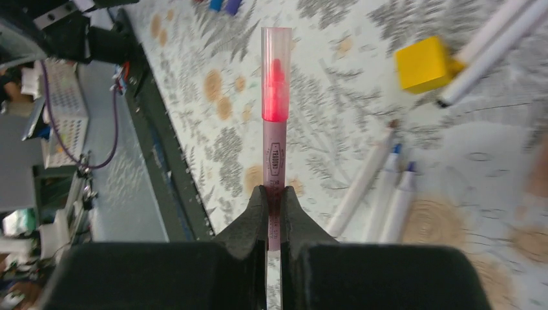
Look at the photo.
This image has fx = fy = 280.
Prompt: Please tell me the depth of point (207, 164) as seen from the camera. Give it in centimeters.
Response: Approximately 37.5 cm

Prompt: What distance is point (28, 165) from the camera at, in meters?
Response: Approximately 1.997 m

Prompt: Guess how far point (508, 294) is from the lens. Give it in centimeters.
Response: Approximately 16.1 cm

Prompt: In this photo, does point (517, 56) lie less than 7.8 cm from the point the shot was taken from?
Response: No

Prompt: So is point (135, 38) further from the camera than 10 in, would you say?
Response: Yes

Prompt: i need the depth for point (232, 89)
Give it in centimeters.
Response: Approximately 33.4 cm

